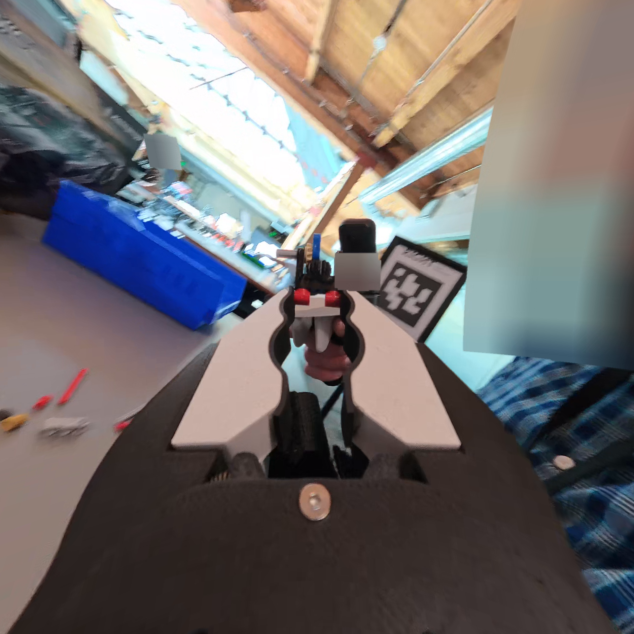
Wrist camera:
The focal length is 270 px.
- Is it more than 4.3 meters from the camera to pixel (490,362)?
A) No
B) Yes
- A) No
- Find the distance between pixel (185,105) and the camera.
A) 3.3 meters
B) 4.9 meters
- B) 4.9 meters
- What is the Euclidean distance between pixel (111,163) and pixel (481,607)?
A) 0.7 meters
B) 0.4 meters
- A) 0.7 meters
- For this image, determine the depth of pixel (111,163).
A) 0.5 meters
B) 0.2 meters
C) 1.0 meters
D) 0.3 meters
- A) 0.5 meters
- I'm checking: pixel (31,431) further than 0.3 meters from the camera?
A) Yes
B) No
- B) No
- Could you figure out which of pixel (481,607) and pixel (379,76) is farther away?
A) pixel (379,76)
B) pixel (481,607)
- A) pixel (379,76)
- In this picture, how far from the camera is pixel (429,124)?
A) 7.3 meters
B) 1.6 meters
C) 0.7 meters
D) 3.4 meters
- D) 3.4 meters
